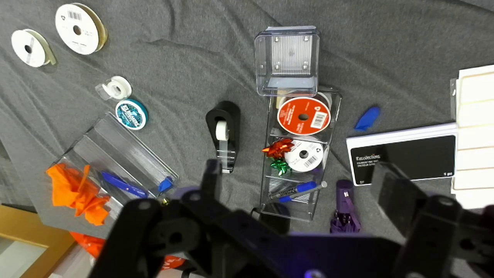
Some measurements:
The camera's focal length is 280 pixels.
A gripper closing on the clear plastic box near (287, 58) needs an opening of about 0.114m.
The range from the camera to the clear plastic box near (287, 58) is 0.522m.
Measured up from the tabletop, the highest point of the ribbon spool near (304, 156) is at 0.038m.
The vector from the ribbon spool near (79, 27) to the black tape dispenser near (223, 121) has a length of 0.346m.
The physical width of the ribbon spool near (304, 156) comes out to 0.084m.
